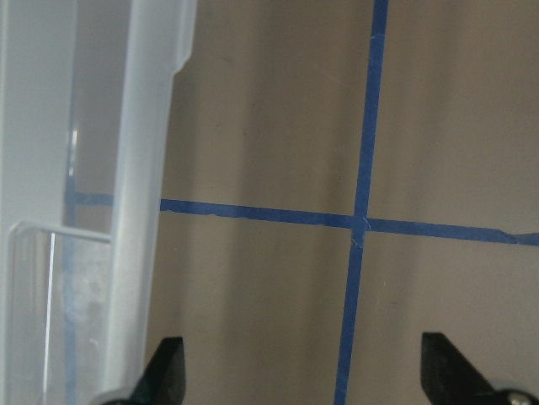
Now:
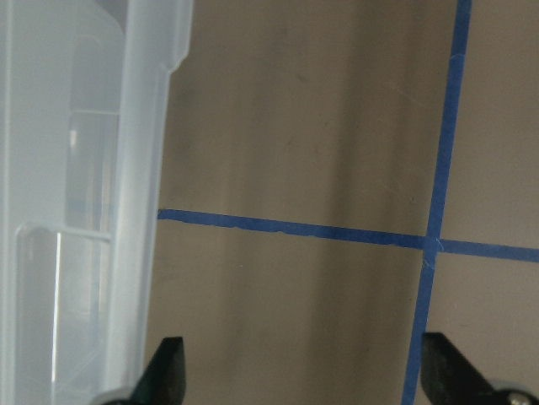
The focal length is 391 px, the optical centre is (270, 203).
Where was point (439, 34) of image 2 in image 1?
[359, 14]
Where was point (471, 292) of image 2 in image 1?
[398, 270]
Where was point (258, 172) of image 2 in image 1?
[189, 155]
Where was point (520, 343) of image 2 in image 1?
[448, 320]
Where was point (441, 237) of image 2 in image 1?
[368, 216]
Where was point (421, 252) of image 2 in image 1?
[349, 232]
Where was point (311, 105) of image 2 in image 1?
[237, 86]
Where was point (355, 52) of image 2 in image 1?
[279, 33]
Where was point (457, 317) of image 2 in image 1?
[386, 295]
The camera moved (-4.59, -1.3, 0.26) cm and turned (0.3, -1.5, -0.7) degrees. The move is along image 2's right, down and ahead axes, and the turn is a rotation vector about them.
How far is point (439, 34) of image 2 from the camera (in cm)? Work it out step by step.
Same point in image 1: (359, 14)
Lens distortion: small
With the camera's turn undone = (359, 14) rotated by (-0.3, 1.5, 0.7) degrees = (372, 16)
Parallax in x = 372 - 439 = -67 px
Pixels from centre = 372 - 270 = 102 px
Depth = (focal length * move right - pixels from centre * move ahead) / parallax = (391 * (-4.59) - 102 * 0.26) / (-67) = (-1794.69 - 26.52) / (-67) = -1821.21 / (-67) = 27.2 cm
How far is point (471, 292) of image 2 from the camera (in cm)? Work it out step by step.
Same point in image 1: (398, 270)
Lens distortion: small
With the camera's turn undone = (398, 270) rotated by (-0.3, 1.5, 0.7) degrees = (409, 274)
Parallax in x = 409 - 471 = -62 px
Pixels from centre = 409 - 270 = 139 px
Depth = (focal length * move right - pixels from centre * move ahead) / parallax = (391 * (-4.59) - 139 * 0.26) / (-62) = (-1794.69 - 36.14) / (-62) = -1830.83 / (-62) = 29.5 cm
